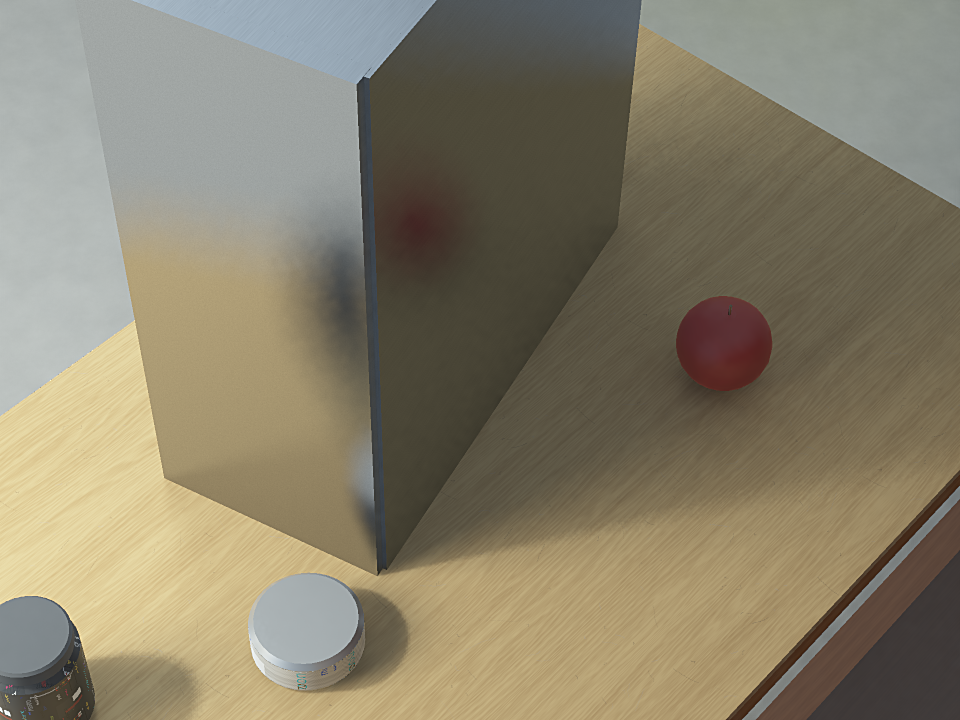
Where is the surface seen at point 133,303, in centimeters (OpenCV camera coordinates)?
(-24.7, -4.0, 132.5)

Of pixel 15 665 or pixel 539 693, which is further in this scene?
pixel 539 693

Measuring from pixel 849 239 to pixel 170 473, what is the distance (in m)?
0.64

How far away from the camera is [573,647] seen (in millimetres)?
1391

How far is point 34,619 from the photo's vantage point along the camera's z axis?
128.2cm

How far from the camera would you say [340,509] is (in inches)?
54.55

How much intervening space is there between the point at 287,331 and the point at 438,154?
163 millimetres

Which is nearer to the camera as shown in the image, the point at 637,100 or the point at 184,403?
the point at 184,403

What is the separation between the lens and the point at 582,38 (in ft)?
4.52

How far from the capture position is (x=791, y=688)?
1012 millimetres

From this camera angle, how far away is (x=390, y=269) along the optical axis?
3.926ft

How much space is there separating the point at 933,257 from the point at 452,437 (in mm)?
494

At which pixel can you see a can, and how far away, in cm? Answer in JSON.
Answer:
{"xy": [306, 631], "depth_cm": 135.5}

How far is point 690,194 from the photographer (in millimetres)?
1704

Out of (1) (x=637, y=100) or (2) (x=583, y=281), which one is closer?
(2) (x=583, y=281)

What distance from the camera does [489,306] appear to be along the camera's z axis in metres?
1.42

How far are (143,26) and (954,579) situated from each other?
1.917ft

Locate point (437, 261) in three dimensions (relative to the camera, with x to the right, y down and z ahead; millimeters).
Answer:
(-29, -67, 1272)
